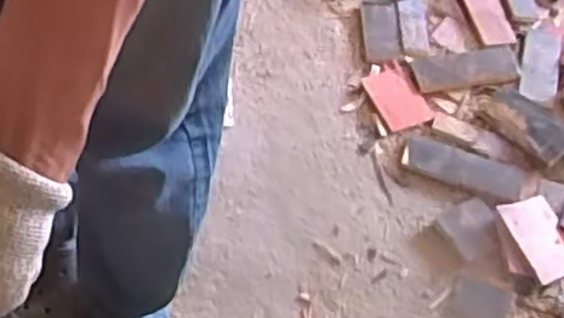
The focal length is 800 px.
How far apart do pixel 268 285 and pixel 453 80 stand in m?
0.522

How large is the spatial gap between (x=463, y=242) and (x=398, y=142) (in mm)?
198

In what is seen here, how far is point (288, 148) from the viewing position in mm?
1306

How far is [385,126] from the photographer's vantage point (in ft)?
4.408

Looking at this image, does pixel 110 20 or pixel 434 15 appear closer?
pixel 110 20

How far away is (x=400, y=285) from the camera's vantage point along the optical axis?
3.865 ft

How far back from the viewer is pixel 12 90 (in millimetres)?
395

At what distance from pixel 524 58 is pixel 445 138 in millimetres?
232

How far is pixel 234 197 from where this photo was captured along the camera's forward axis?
4.033 feet

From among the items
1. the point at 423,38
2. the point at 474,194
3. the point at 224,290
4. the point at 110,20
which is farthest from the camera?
the point at 423,38

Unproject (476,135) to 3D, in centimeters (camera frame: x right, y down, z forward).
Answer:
(31.9, -3.8, 135.1)

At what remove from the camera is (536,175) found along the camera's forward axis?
4.322 ft

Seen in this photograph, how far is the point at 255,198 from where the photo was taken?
4.061 ft

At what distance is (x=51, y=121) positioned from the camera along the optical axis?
0.409 metres

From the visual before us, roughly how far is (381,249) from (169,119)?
601mm

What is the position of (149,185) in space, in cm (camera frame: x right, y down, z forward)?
(-12.7, 2.5, 76.3)

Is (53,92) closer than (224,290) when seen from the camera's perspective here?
Yes

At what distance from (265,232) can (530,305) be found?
40.1 centimetres

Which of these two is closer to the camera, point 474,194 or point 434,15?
point 474,194

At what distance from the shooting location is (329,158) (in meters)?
1.298

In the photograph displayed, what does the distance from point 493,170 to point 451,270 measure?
0.674 ft

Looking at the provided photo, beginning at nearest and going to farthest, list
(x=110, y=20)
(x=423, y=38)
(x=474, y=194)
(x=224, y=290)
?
(x=110, y=20) < (x=224, y=290) < (x=474, y=194) < (x=423, y=38)

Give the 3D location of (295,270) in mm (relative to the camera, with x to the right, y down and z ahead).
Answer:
(19, 162, 1166)
